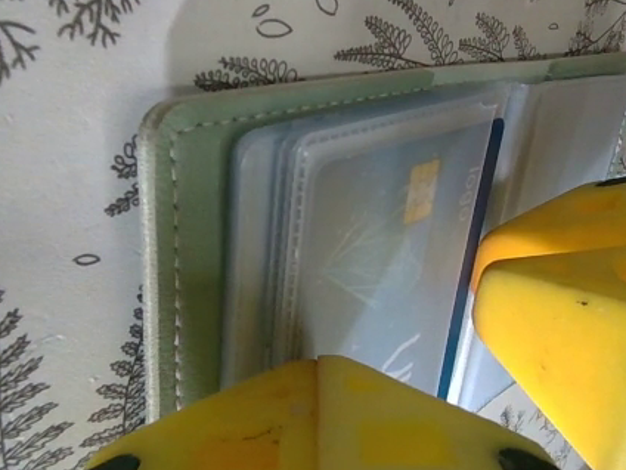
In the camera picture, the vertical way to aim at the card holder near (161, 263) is up.
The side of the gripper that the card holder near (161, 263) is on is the left.
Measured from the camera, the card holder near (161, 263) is eight centimetres away.
